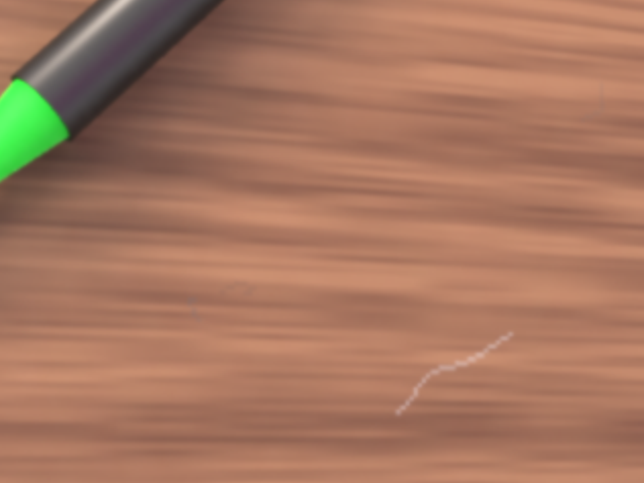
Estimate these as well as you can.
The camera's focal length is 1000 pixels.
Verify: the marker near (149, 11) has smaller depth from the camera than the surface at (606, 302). yep
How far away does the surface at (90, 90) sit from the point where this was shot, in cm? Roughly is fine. 14 centimetres, roughly.
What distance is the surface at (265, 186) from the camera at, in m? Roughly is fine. 0.16 metres, roughly.
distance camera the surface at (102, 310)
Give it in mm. I'd estimate 149 millimetres.
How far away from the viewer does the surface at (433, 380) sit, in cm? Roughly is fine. It's roughly 16 centimetres from the lens.
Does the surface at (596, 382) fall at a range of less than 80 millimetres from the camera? nope
